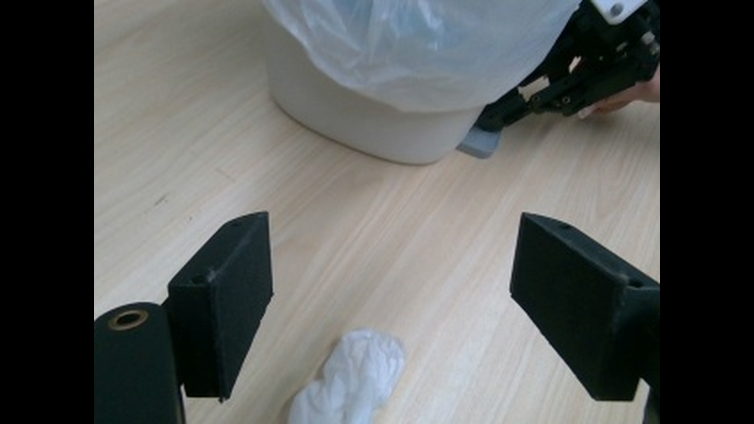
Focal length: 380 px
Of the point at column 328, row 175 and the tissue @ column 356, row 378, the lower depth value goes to the tissue @ column 356, row 378.
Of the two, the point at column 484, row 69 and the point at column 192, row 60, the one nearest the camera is the point at column 484, row 69.
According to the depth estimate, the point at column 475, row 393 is 23.8 cm from the camera.
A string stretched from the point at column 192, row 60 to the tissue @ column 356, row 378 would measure 30.1 cm.
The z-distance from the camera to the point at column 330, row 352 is 23.2 cm.
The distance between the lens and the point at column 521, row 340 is 26.2 cm.
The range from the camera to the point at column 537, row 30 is 20.5 cm.
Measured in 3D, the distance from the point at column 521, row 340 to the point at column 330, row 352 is 12.9 cm.
